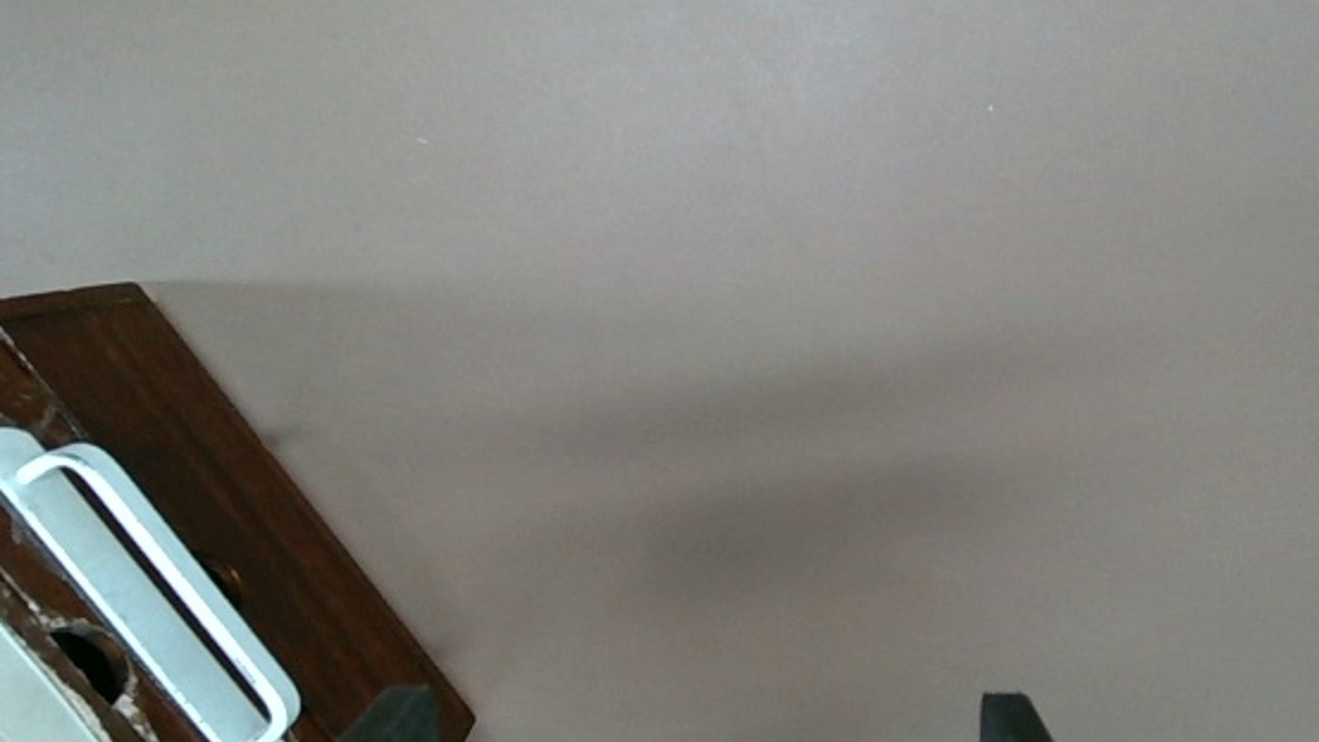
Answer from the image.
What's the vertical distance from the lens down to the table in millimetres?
562
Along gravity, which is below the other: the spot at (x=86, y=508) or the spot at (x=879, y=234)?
spot at (x=879, y=234)
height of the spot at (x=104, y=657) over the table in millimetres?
180
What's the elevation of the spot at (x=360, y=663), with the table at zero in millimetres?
67
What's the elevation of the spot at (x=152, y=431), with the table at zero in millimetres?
79
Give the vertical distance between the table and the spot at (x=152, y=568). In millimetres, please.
156
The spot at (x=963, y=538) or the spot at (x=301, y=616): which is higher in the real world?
spot at (x=301, y=616)
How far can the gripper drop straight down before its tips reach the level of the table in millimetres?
415
